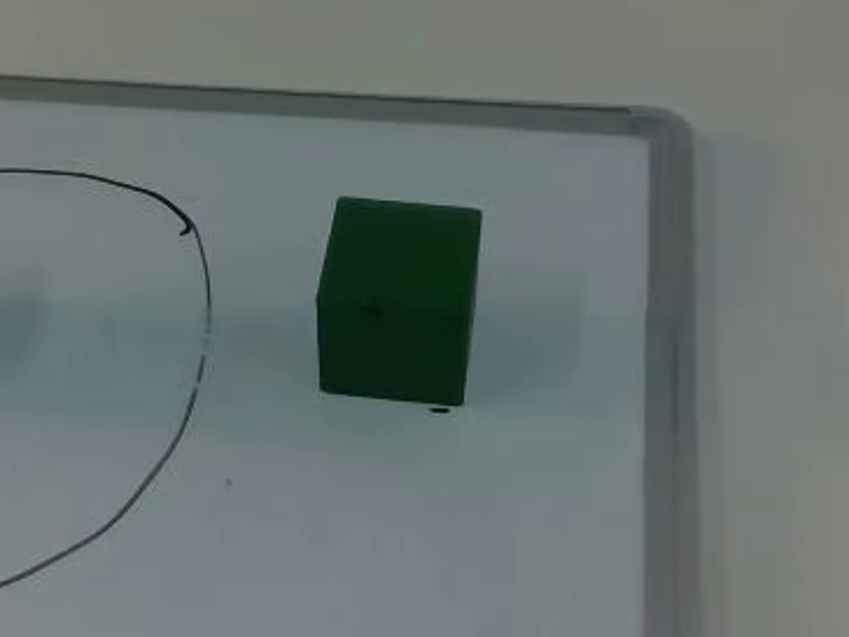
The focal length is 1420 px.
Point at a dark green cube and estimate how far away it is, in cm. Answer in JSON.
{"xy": [397, 285], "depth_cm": 45.5}
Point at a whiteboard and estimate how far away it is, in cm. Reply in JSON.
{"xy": [427, 596], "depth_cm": 43.7}
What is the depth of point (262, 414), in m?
0.490
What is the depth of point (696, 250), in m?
0.532
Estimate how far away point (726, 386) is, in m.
0.487
